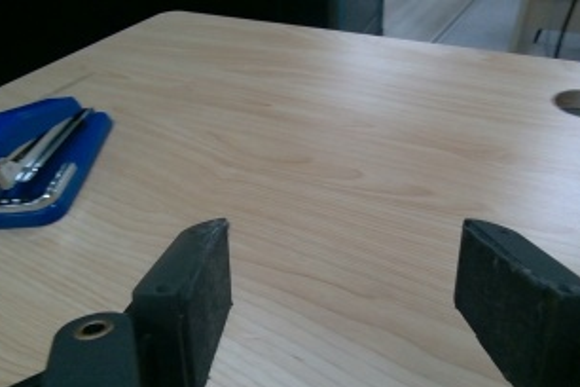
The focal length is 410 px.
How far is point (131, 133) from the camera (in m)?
0.356
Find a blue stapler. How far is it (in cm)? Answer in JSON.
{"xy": [33, 147], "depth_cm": 28.9}
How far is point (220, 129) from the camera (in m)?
0.350
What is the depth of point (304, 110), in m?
0.363
